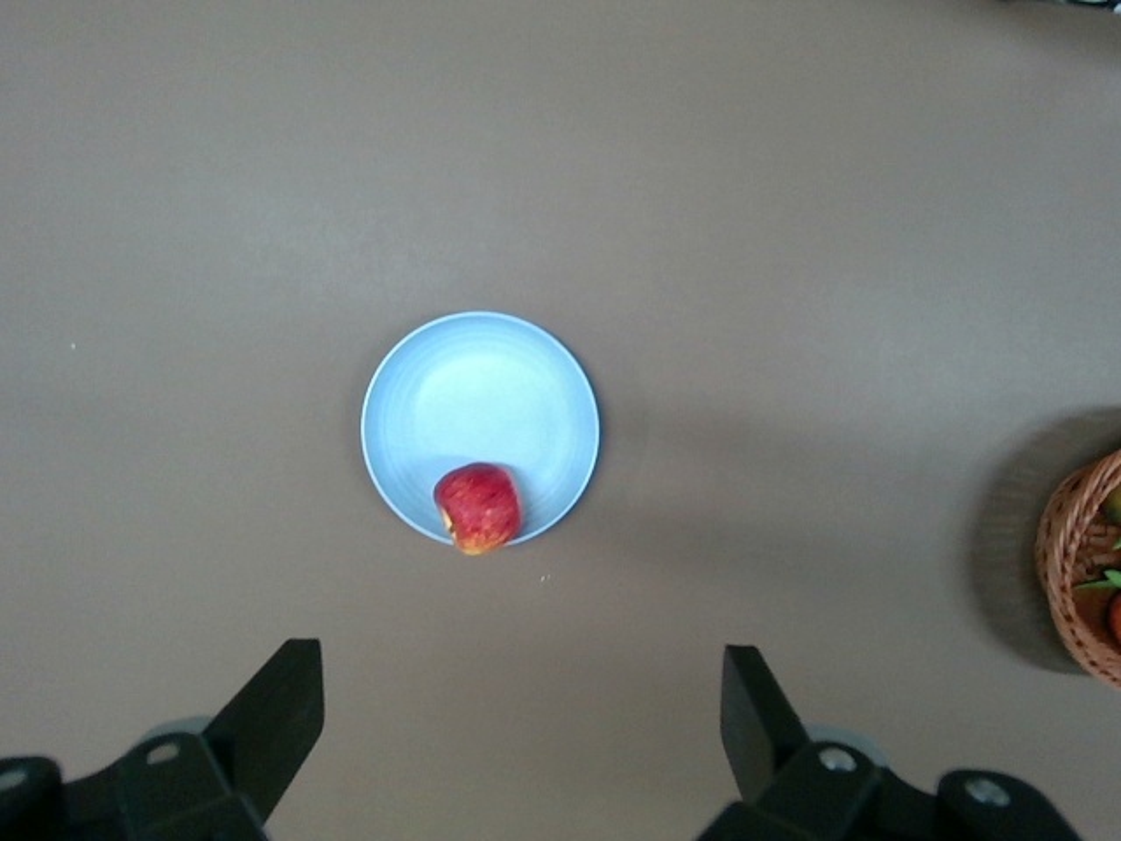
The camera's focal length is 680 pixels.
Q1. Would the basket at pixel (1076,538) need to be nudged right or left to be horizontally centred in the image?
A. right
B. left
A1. B

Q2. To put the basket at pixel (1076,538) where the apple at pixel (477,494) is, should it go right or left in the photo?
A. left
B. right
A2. A

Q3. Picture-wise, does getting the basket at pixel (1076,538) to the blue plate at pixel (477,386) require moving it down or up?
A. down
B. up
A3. B

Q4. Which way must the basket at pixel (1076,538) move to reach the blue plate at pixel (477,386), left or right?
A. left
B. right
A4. A

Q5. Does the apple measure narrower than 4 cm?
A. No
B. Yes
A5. A

